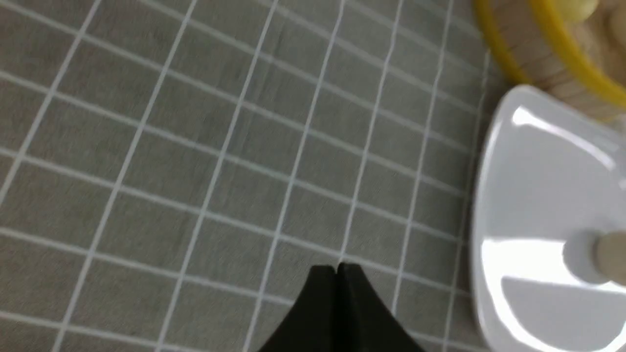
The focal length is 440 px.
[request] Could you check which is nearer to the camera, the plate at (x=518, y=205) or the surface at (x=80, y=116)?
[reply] surface at (x=80, y=116)
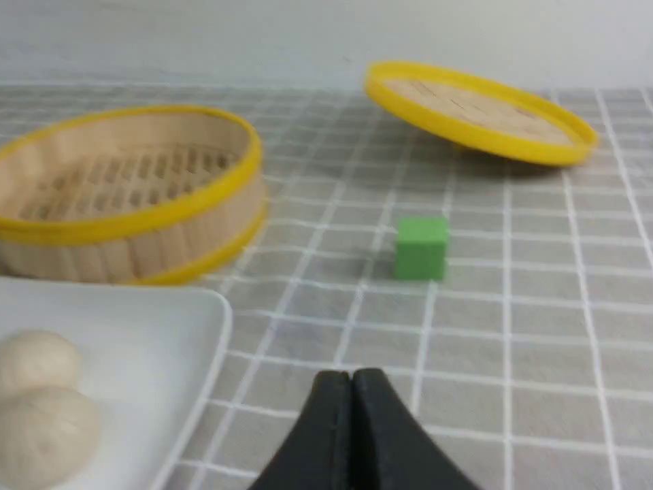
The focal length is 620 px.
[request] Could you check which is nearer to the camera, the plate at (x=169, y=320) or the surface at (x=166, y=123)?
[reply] plate at (x=169, y=320)
